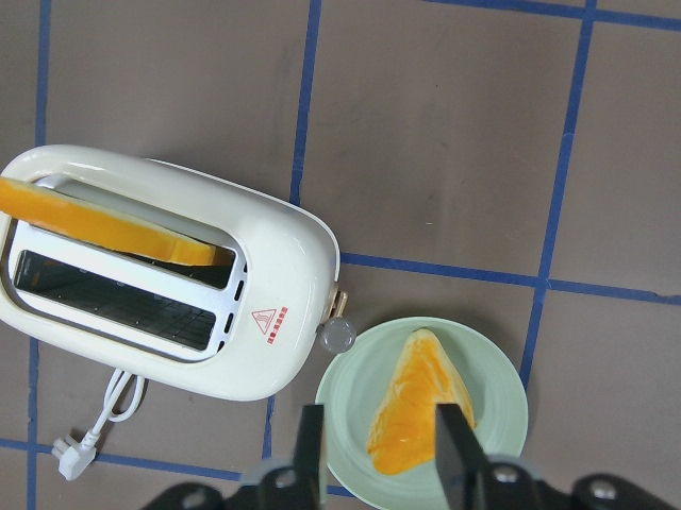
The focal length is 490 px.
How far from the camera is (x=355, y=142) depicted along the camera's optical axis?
0.45 metres

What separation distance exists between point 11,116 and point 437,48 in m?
0.40

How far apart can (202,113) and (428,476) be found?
41.1 cm

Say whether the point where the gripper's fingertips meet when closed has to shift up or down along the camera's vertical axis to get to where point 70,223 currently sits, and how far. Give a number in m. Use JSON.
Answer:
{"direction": "up", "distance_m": 0.072}

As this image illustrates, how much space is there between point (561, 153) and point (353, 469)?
35.7cm

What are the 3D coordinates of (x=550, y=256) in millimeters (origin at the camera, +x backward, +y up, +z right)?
(-459, -1, 193)

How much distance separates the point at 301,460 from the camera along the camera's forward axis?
123 mm

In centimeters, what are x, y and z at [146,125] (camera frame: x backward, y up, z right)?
(-45.7, 12.0, -18.2)

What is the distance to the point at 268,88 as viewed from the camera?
44.8 centimetres

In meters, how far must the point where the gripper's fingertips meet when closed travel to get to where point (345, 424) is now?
0.34

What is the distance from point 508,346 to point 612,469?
0.17 m

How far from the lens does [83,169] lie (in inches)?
11.98

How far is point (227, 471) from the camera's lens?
1.658ft

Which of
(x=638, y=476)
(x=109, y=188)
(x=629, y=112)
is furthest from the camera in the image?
(x=638, y=476)

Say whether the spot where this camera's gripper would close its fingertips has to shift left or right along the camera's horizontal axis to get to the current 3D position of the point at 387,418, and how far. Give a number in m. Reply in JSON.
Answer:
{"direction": "right", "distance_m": 0.029}

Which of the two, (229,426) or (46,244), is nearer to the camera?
(46,244)

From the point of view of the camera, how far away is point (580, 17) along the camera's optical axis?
16.82 inches

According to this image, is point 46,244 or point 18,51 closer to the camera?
point 46,244

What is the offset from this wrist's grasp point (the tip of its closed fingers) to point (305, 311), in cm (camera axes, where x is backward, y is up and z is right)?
(-14.6, 2.2, -3.4)

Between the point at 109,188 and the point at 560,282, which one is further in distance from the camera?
the point at 560,282

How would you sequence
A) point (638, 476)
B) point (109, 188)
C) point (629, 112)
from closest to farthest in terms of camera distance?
1. point (109, 188)
2. point (629, 112)
3. point (638, 476)

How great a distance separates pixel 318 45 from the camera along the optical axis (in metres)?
0.44

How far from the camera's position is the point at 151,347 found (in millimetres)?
317

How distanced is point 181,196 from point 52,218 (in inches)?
3.45

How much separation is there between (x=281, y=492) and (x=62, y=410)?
0.50 meters

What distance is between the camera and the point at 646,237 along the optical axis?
17.80 inches

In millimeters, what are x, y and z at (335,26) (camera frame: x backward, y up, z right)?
(-437, 203, -6)
